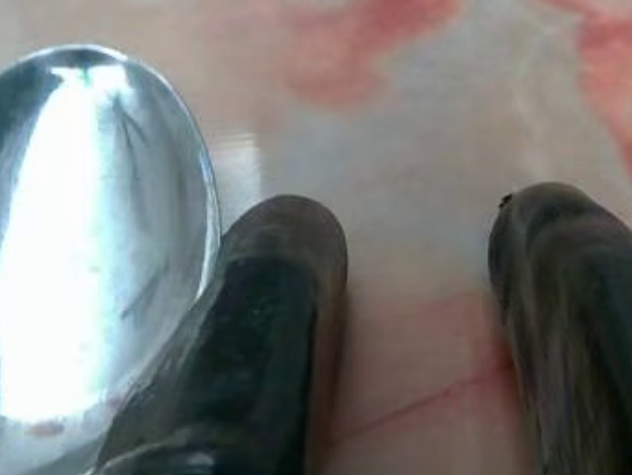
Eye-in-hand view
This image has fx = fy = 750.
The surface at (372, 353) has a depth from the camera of 3.9 in.
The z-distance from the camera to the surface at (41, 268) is 4.3 in.
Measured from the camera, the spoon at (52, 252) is 4.4 in away.
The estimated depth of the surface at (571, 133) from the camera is 5.1 in.
